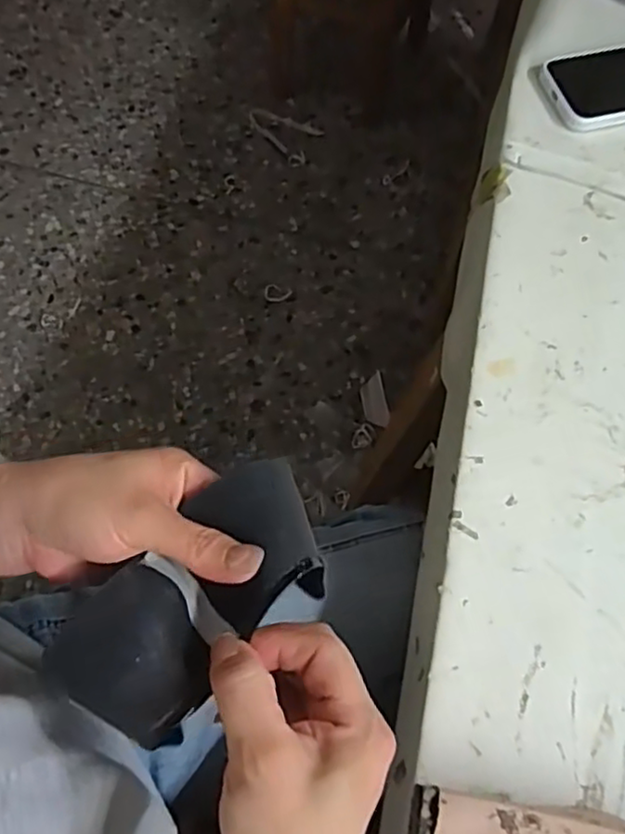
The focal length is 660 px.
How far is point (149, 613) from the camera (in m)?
0.284
